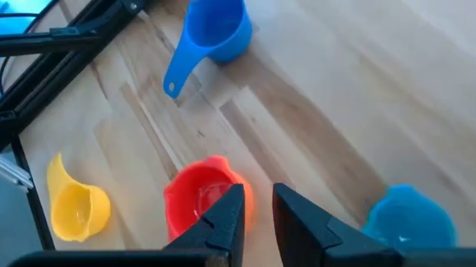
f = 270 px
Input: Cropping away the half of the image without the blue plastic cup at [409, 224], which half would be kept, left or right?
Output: Right.
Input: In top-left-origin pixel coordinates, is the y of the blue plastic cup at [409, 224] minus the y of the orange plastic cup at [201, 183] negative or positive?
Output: Positive.
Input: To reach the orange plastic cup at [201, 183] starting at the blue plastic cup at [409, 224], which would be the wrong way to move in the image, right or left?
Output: Right.
